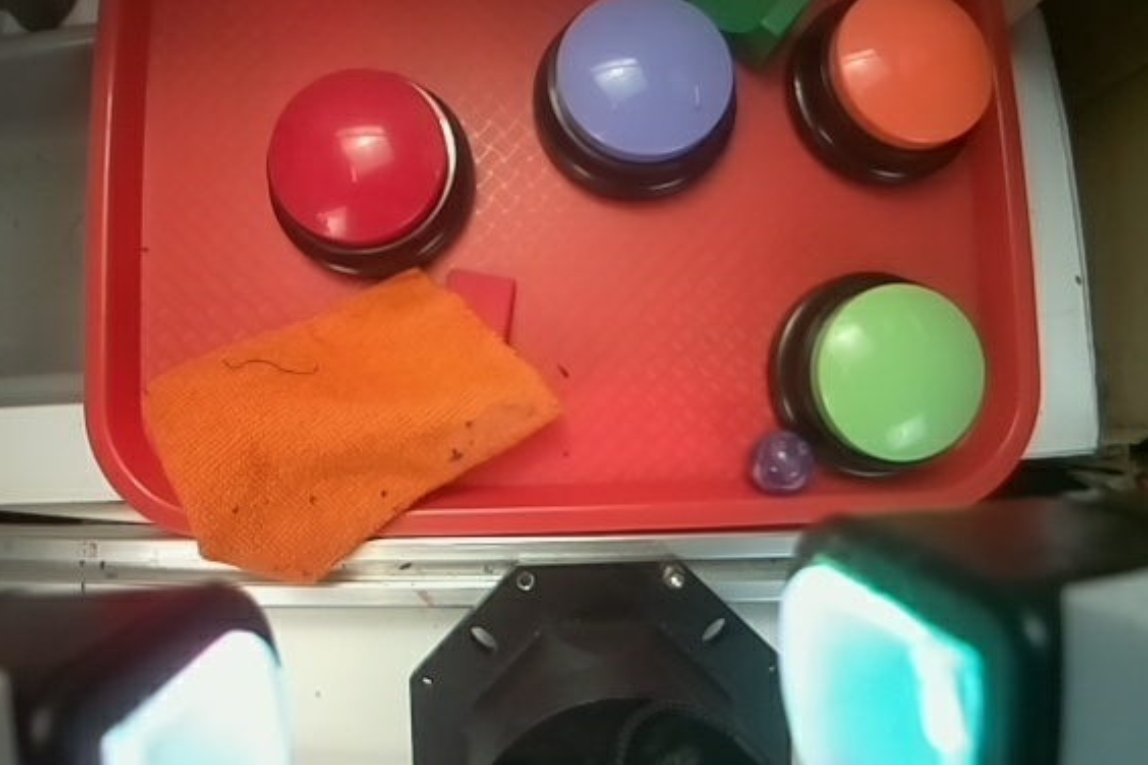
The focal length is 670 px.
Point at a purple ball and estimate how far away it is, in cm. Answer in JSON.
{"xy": [778, 466], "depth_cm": 27.3}
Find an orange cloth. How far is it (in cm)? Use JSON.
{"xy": [340, 420], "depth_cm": 25.9}
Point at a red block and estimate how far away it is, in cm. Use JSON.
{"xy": [487, 300], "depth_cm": 28.4}
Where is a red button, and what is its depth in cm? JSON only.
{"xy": [365, 167], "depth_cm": 25.9}
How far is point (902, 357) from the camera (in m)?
0.261
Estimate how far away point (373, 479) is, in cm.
26.0
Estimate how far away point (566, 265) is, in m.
0.291
